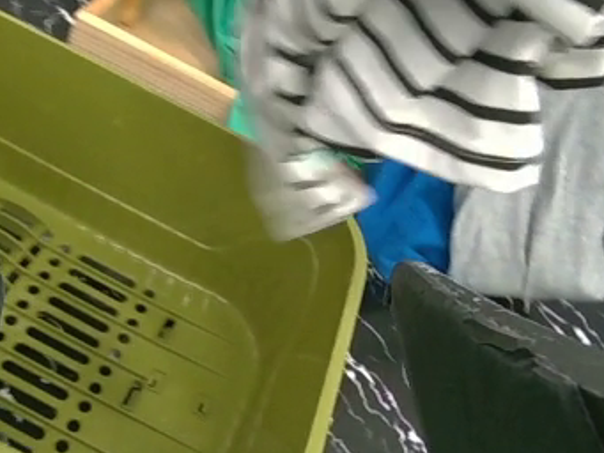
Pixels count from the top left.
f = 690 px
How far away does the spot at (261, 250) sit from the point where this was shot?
It's about 0.528 m away.

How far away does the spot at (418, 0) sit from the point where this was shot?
It's about 0.241 m away.

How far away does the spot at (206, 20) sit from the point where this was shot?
It's about 0.736 m away.

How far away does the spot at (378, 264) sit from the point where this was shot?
It's about 0.708 m away.

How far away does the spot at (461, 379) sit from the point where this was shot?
It's about 0.121 m away.

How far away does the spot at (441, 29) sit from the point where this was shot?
It's about 0.242 m away.

